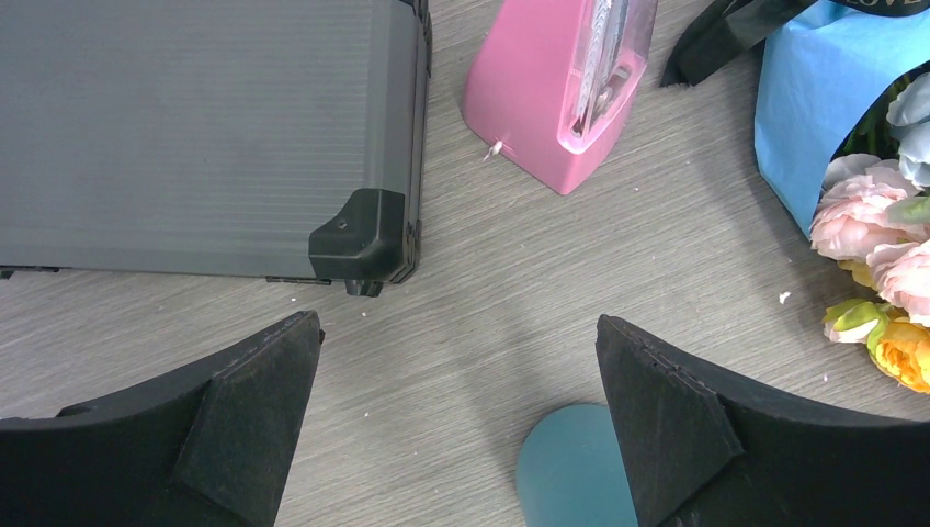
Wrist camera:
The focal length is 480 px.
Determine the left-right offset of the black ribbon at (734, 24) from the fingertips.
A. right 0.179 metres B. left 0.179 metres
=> A
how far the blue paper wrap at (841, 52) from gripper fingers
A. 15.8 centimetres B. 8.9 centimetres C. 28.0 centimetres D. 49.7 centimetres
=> C
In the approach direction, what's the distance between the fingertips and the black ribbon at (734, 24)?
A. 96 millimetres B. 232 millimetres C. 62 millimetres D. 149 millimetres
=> B
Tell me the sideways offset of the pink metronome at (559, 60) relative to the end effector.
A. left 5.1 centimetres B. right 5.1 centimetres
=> B
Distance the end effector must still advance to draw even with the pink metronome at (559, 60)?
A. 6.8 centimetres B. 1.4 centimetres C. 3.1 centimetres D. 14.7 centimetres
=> D
